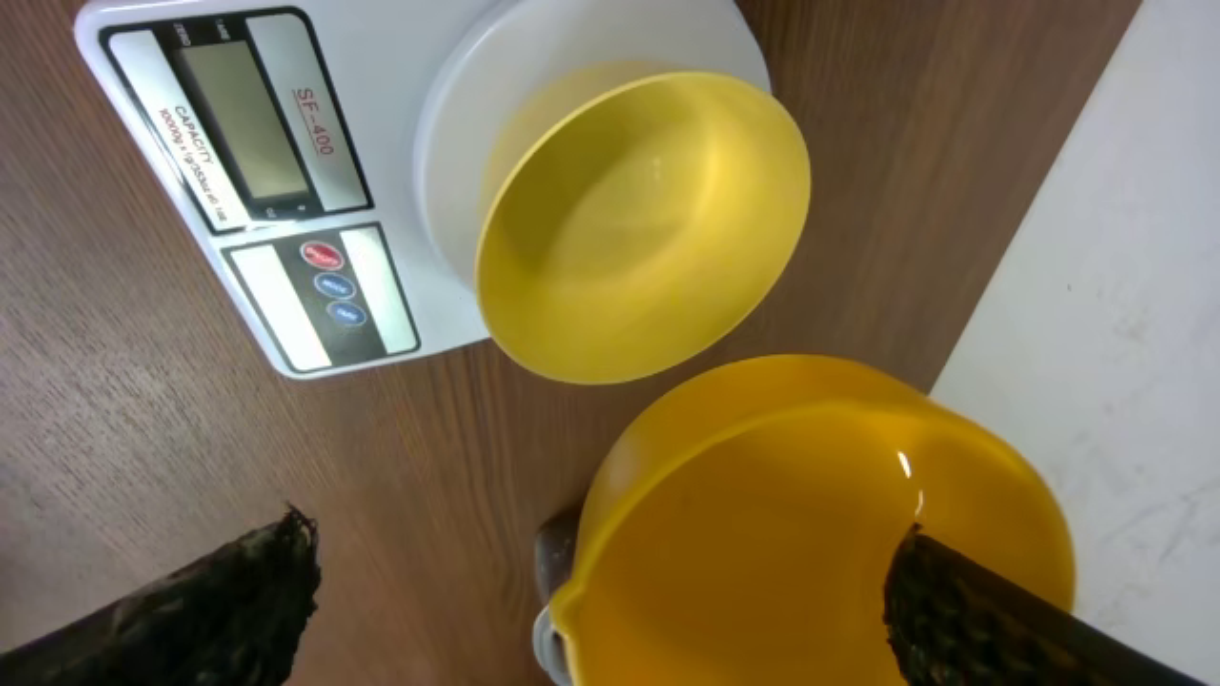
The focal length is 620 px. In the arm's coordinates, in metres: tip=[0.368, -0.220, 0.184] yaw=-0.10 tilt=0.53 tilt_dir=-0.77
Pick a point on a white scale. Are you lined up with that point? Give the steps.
White scale: at (315, 113)
Going straight down, the gripper lands at: (397, 118)
Gap right in the image ≈ -0.024 m
Gap up in the image ≈ 0.005 m
Image right, in the arm's axes = (cos(yaw), sin(yaw)) = (cos(-0.10), sin(-0.10)) = (0.995, -0.100)
Image up, in the arm's axes = (-sin(yaw), cos(yaw)) = (0.100, 0.995)
Move = gap right × image right + gap up × image up = -0.024 × (0.995, -0.100) + 0.005 × (0.100, 0.995) = (-0.023, 0.007) m
Target = tip + move = (0.368, -0.220) + (-0.023, 0.007) = (0.345, -0.213) m
Length of the move = √((-0.023)² + 0.007²) = 0.024 m
Lined up (within 0.02 m)? 0.024 ≥ 0.02, so no
